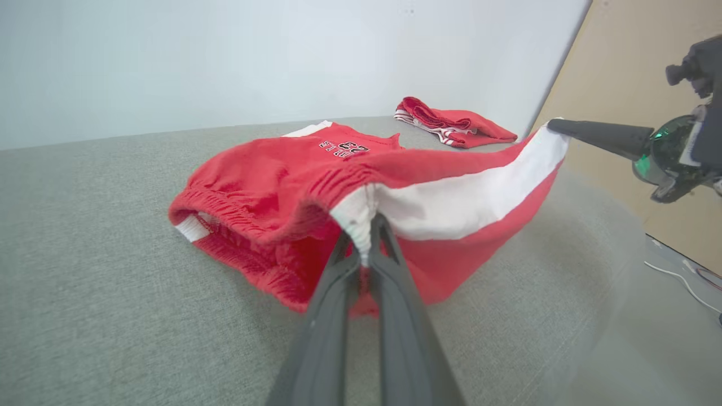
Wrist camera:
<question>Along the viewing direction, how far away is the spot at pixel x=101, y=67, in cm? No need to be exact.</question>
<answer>42 centimetres</answer>
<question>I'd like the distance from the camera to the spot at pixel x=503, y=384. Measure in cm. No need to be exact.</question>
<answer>19 centimetres</answer>
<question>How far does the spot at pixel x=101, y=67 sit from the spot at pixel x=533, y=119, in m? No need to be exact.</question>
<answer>1.49 metres</answer>
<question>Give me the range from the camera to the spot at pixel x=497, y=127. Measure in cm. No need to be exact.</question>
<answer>56 centimetres</answer>
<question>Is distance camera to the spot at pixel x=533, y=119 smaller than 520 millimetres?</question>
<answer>nope</answer>
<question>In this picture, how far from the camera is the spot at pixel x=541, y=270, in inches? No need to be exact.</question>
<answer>11 inches</answer>
